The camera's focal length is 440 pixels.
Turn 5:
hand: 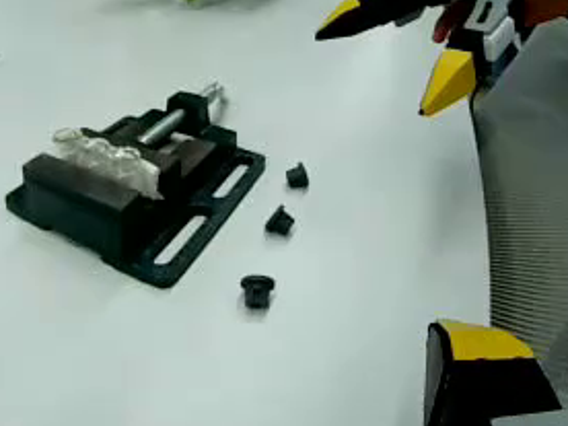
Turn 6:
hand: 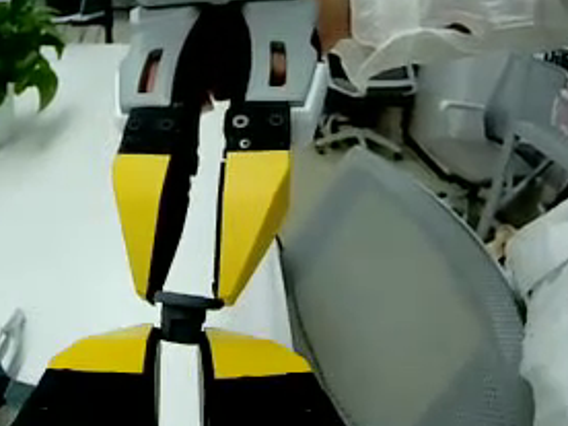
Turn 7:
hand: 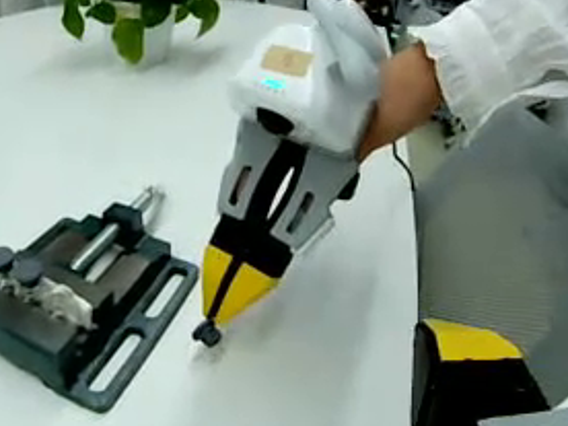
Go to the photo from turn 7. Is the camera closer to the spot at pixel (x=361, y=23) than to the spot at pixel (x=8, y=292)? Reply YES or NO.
YES
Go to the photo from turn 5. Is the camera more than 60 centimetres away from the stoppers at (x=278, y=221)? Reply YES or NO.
NO
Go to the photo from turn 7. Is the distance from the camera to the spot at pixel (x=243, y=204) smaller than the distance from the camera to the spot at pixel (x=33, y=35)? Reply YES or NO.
YES
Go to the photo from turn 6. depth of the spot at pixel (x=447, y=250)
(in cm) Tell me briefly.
Roughly 34.6 centimetres.
